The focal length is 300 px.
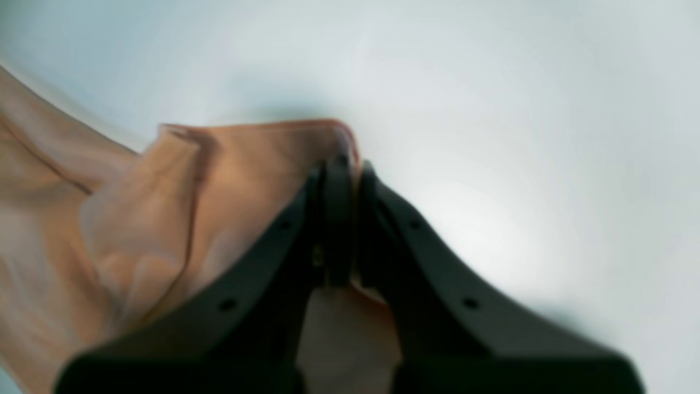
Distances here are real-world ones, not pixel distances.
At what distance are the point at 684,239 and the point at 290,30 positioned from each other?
0.155m

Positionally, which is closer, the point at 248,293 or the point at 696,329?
the point at 248,293

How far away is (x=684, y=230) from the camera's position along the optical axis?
0.097 metres

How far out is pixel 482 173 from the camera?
0.108 m

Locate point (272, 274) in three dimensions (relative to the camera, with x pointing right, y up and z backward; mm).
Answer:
(-17, -17, -66)

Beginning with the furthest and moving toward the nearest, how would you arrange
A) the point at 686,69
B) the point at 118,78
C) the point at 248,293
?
the point at 118,78 → the point at 686,69 → the point at 248,293

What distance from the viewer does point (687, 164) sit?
0.095 metres

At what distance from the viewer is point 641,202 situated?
0.099 m

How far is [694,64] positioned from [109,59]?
215 millimetres

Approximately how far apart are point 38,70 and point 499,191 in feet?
0.677

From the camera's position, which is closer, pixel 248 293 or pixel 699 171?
pixel 248 293

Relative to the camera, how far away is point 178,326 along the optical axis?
0.171 ft

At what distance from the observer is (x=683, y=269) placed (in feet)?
0.323

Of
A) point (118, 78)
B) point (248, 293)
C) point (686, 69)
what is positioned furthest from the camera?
point (118, 78)

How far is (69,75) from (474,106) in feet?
0.568

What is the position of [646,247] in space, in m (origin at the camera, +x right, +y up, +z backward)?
(0.100, -0.017, -0.100)

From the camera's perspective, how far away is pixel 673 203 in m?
0.097

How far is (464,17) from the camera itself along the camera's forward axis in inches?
4.10

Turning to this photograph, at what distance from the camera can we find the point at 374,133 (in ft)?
0.373

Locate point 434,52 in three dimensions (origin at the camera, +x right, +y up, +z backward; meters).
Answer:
(0.030, 0.052, -0.107)

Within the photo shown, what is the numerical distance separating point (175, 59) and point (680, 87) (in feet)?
0.590

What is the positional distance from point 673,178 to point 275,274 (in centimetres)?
12.8

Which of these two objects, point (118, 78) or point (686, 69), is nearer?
point (686, 69)
